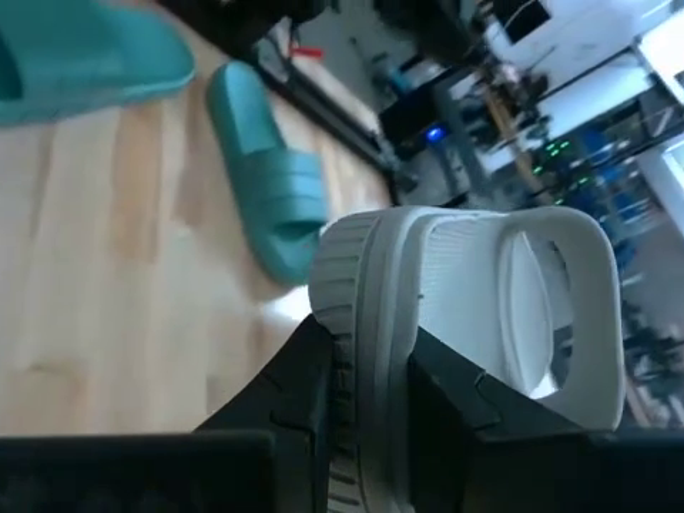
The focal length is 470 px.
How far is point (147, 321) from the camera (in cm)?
33.0
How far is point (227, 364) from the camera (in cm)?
37.0
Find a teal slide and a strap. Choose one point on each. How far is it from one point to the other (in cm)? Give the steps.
Teal slide: pixel (274, 173), depth ≈ 45.3 cm
Strap: pixel (59, 36), depth ≈ 30.1 cm
Gap across the image ≈ 14.0 cm
Depth gap = 45.3 - 30.1 = 15.2 cm
Straight-line distance = √(gap across the image² + depth gap²) = √(14.0² + 15.2²) = 20.7 cm
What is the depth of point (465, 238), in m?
0.16
